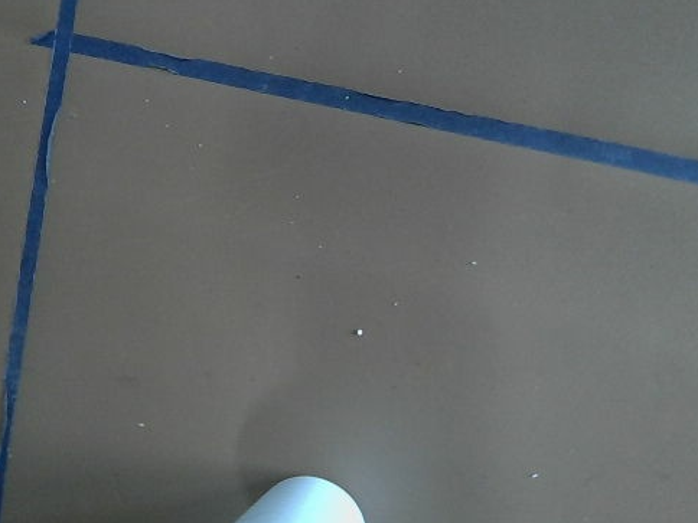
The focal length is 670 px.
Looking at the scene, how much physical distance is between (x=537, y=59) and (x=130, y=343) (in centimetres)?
25.0

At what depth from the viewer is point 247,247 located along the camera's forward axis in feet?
1.111

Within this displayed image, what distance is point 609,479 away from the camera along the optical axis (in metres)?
0.321

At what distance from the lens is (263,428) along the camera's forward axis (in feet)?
1.149

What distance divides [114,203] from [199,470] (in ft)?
0.497

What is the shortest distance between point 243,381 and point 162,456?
0.066 metres

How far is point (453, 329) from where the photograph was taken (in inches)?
12.81

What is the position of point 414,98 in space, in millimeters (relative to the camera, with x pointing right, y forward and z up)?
(31, 314, 76)

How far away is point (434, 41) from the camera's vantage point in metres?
0.309

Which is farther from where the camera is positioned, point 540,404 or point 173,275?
point 173,275

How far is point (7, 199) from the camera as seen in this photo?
359mm

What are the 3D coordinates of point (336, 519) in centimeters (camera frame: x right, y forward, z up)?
(-0.6, 31.1, -12.0)

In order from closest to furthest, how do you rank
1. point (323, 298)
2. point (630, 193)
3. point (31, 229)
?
1. point (630, 193)
2. point (323, 298)
3. point (31, 229)

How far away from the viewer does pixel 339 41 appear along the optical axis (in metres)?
0.317

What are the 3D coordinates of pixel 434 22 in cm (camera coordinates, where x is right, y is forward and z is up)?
(3.9, 30.8, 11.0)

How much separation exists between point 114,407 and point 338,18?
23.8cm

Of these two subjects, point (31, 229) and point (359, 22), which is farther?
point (31, 229)

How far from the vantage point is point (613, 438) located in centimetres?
31.9

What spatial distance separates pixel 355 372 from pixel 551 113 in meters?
0.155

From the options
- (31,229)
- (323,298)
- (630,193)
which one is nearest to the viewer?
(630,193)

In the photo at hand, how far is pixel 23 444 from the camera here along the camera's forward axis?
14.92 inches

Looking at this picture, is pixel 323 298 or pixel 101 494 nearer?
pixel 323 298

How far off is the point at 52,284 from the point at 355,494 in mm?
200
